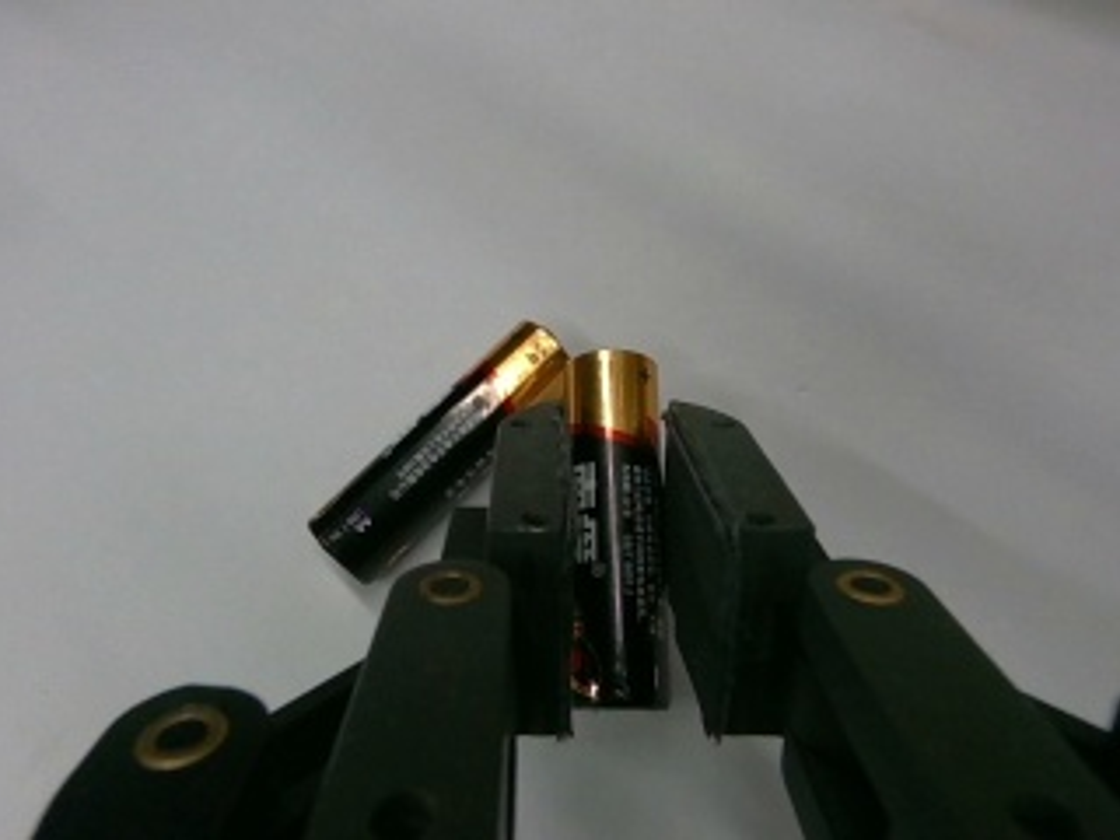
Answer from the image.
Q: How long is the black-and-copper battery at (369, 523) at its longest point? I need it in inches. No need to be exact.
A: 2 inches or so.
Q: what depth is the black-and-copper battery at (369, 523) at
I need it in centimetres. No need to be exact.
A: It's about 11 centimetres away.
